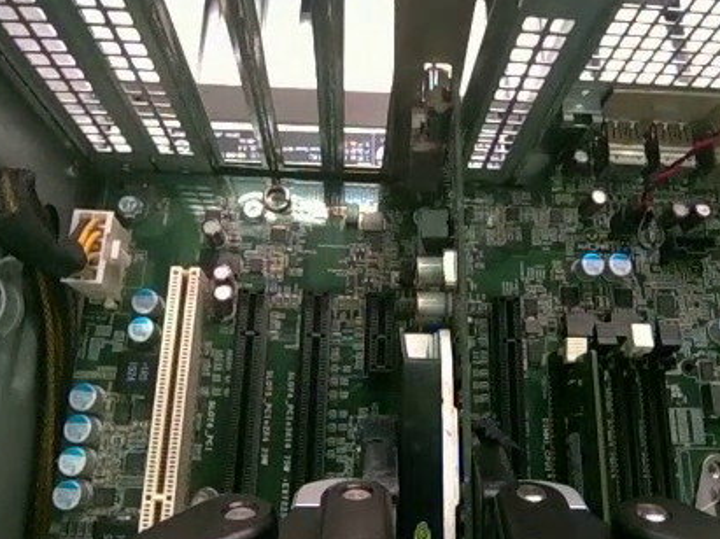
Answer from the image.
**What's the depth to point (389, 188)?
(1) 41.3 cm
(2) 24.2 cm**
2

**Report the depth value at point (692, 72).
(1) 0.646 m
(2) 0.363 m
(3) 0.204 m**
3

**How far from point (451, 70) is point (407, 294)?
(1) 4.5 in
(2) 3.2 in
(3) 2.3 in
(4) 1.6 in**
2

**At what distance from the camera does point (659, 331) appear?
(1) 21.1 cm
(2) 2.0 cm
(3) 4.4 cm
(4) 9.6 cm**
1

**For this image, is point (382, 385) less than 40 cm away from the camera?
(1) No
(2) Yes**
2

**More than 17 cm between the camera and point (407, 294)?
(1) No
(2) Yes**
2

